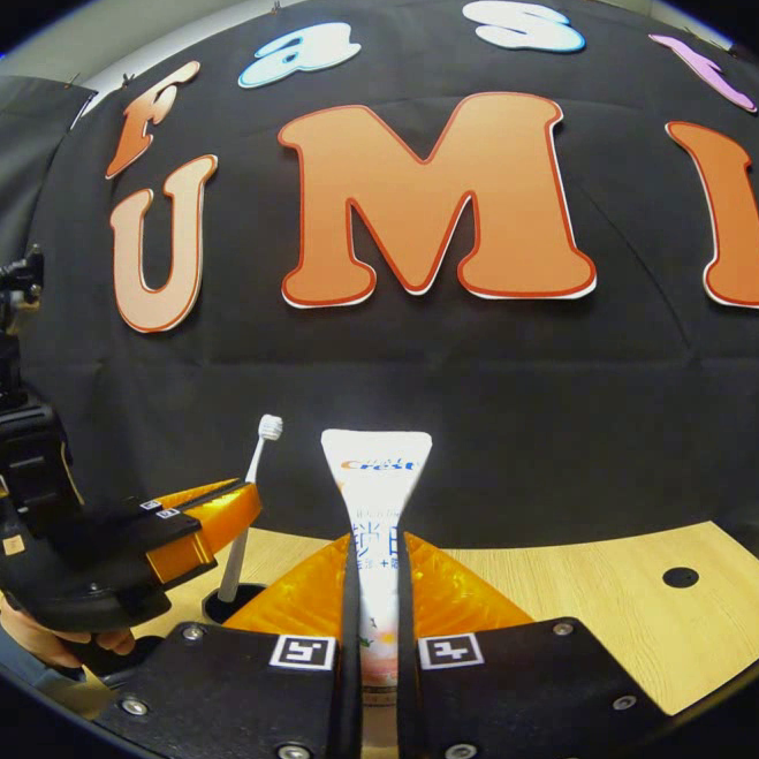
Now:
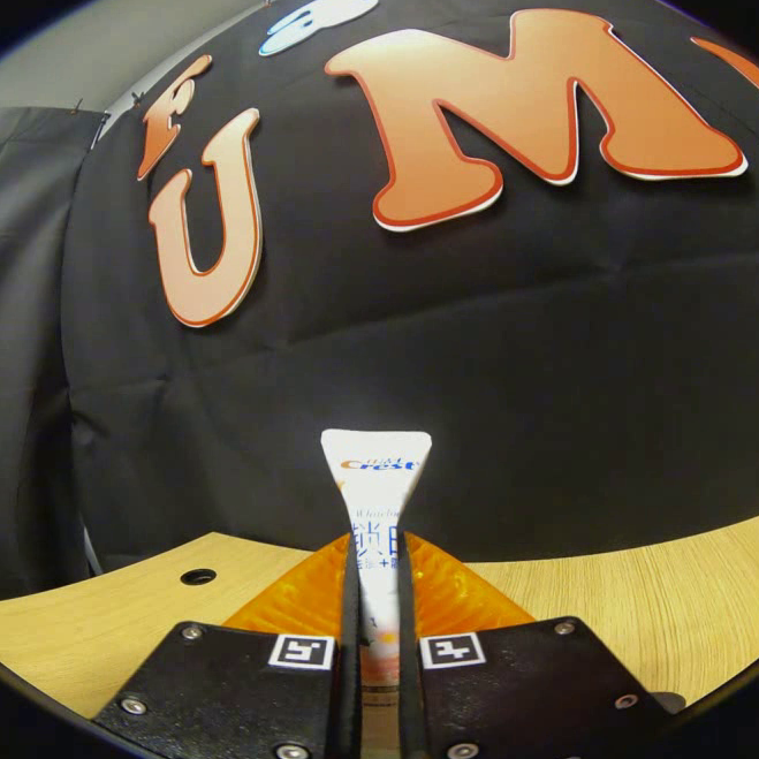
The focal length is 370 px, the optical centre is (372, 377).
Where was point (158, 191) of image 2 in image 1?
[121, 198]
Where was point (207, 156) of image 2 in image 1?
[168, 186]
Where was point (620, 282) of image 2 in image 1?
[439, 369]
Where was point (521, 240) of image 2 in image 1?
[377, 329]
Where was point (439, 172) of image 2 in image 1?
[332, 267]
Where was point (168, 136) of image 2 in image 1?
[141, 144]
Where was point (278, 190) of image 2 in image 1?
[219, 242]
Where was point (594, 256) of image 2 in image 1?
[425, 348]
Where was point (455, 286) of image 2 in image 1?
[327, 351]
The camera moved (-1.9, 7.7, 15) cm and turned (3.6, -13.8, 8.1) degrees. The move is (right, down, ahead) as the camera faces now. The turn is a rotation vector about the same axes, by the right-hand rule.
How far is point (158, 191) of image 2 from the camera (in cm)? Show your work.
In image 1: (121, 198)
Lens distortion: too large to triangulate
Depth by eye ≈ 49.3 cm
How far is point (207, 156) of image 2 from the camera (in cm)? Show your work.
In image 1: (168, 186)
Lens distortion: too large to triangulate
Depth by eye ≈ 40.3 cm
